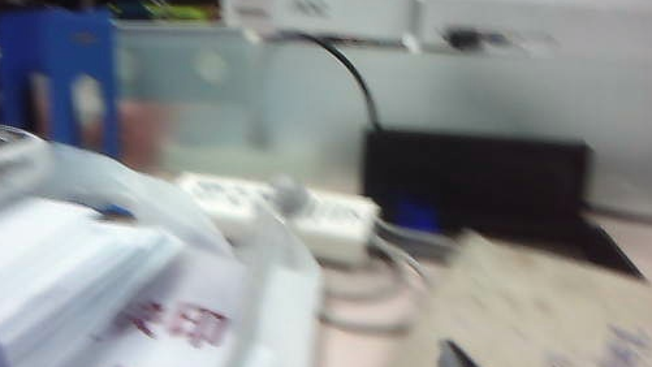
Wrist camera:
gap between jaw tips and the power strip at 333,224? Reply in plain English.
Measured from the fingertips, the power strip at 333,224 is 17.1 in away.
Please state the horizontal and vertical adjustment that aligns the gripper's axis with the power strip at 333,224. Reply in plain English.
To line the gripper up with the power strip at 333,224 in its own frame, it should move 2.3 in to the right and 10.2 in down.
